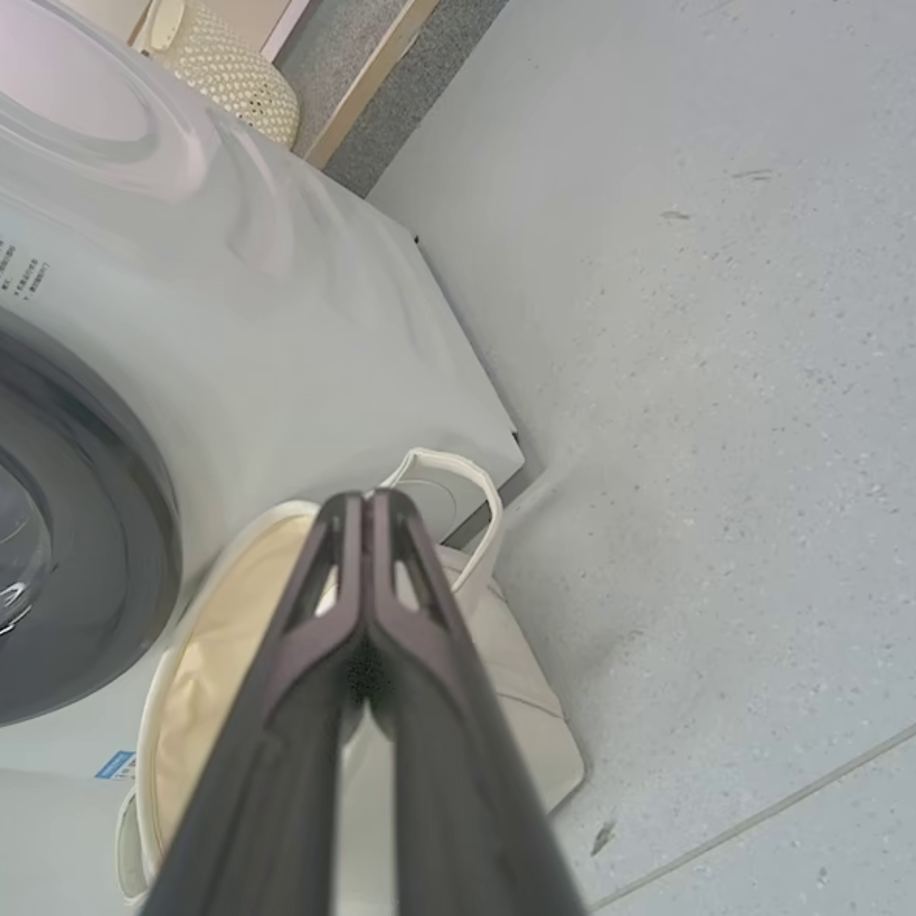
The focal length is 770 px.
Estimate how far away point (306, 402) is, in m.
0.579
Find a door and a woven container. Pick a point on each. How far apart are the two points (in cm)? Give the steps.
Door: pixel (111, 499), depth ≈ 54.5 cm
Woven container: pixel (216, 65), depth ≈ 109.7 cm
Gap in the image plane ≈ 55.7 cm
Depth gap = 109.7 − 54.5 = 55.2 cm
Straight-line distance = √(gap in the image plane² + depth gap²) = √(55.7² + 55.2²) = 78.4 cm
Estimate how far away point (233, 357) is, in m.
0.536
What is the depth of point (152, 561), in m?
0.589
